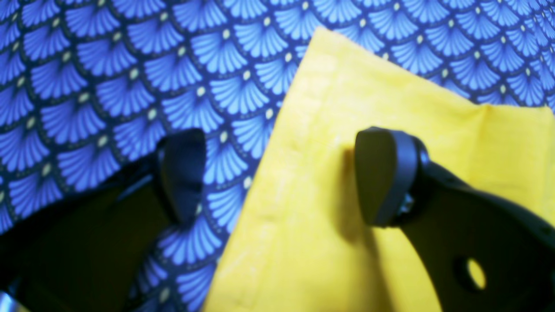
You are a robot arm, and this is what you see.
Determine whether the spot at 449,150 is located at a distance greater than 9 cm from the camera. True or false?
true
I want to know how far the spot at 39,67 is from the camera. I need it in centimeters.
12.4 cm
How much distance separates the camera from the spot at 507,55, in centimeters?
16.0 cm
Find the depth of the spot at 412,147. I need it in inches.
2.9 in
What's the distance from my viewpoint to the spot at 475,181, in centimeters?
13.4 cm
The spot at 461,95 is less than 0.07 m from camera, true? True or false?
false
